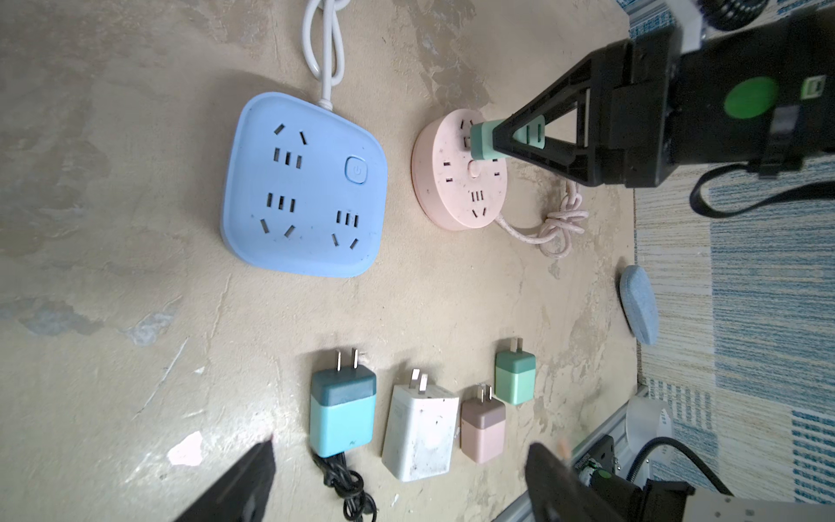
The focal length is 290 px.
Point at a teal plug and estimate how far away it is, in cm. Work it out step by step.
Location: (342, 409)
Edge pixels: (309, 402), (375, 404)
Size in pixels = √((375 - 309)² + (404 - 402)²) = 66 px
Actual size ≈ 4.5 cm
Distance from the camera = focal length · actual size / size in pixels = 290 · 4.5 / 66 = 19.8 cm
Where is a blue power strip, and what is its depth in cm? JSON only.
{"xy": [307, 185], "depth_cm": 16.7}
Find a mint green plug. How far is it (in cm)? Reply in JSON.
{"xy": [481, 142], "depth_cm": 24.9}
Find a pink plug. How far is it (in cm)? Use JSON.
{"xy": [483, 424], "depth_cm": 28.3}
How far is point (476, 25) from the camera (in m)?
0.283
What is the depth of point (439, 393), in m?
0.250
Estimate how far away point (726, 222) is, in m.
0.519
